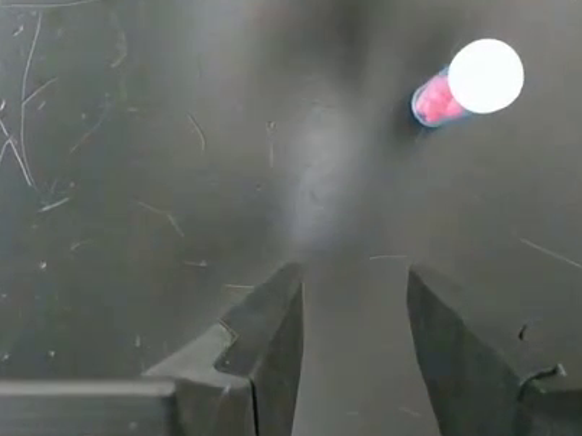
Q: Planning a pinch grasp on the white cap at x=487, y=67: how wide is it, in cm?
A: About 2.8 cm, judging by the image.
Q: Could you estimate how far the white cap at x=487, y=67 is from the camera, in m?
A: I'd say 0.173 m.
